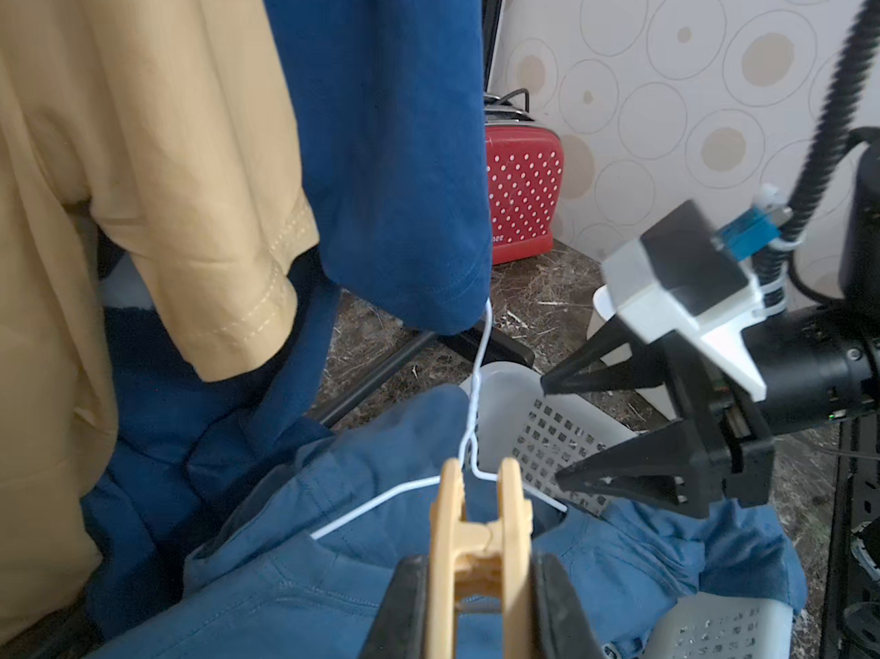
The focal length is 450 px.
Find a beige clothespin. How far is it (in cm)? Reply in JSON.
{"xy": [480, 556], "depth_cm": 9.1}
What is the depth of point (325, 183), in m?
0.18
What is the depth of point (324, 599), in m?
0.24
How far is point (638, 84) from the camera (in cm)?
69.7
